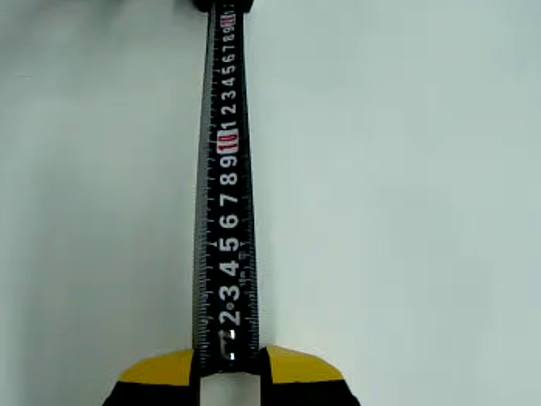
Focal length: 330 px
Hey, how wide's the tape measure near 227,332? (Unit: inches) 0.9 in
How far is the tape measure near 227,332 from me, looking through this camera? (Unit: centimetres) 11.3 cm
